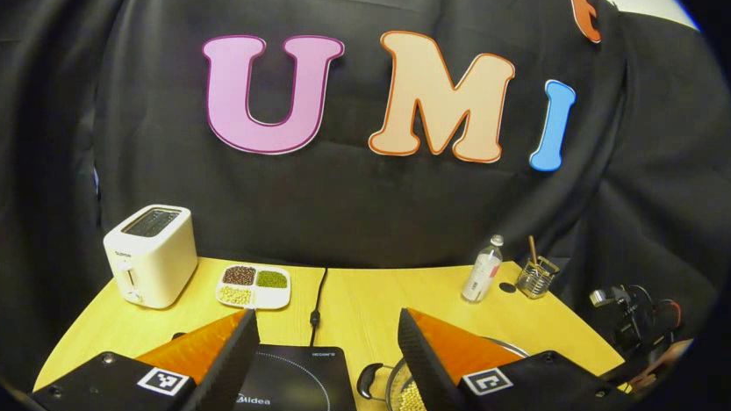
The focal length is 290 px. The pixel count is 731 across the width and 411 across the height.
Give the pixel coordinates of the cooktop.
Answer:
[284, 405]

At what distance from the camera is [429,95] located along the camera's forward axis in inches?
21.09

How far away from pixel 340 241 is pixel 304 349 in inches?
12.96

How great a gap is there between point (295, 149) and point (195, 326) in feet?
1.412

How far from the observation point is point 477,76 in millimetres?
537

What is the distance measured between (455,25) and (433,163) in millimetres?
374

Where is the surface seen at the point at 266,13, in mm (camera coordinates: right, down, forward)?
(-188, -444, 418)

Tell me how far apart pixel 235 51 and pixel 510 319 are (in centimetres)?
87.1

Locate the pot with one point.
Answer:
[412, 409]

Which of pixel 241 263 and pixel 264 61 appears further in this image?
pixel 241 263

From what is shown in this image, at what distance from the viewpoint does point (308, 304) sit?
0.510 metres

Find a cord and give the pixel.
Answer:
[315,299]

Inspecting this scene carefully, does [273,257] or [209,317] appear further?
[273,257]

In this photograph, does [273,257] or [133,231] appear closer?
[133,231]

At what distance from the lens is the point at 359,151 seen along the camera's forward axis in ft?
1.865

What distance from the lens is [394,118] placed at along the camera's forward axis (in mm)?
545

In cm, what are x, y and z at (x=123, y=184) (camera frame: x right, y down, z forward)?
(-58.8, -4.8, 49.6)

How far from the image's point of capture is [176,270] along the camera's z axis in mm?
428

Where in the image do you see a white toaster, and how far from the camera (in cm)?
(151,256), 34.4 cm

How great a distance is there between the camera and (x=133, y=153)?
476mm

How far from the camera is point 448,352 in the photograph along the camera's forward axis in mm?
98
